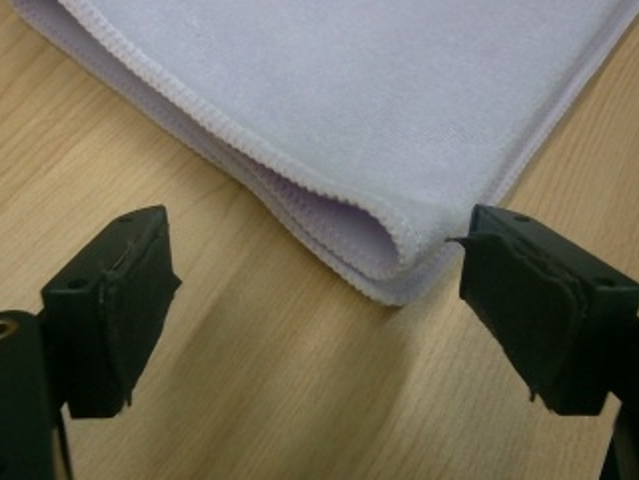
- how far is it the point at <58, 245> to the towel at pixel <364, 99>
- Around 4.3 inches.
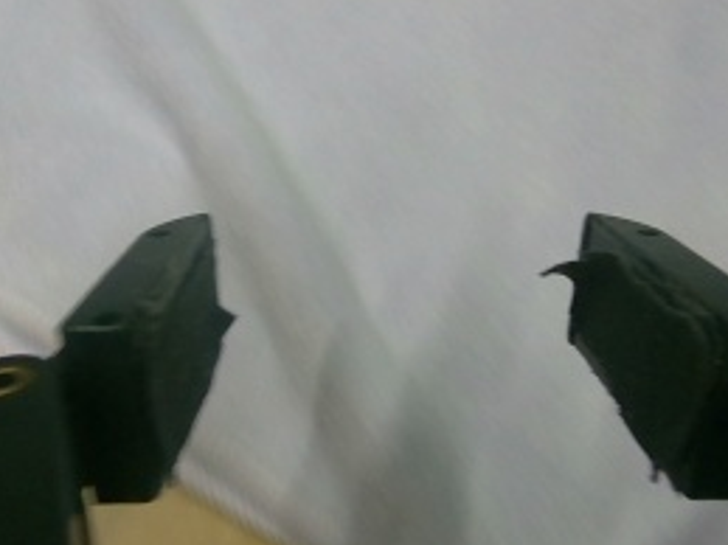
- how far is it the cloth at pixel <434, 85> to the point at <479, 490>
- Around 4.9 inches.
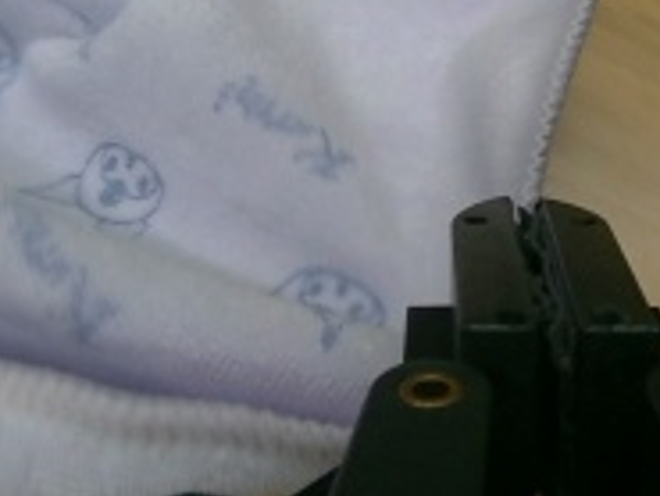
- how far is it the towel at pixel <148, 83> to the point at <654, 165>
- Around 4.9 inches.
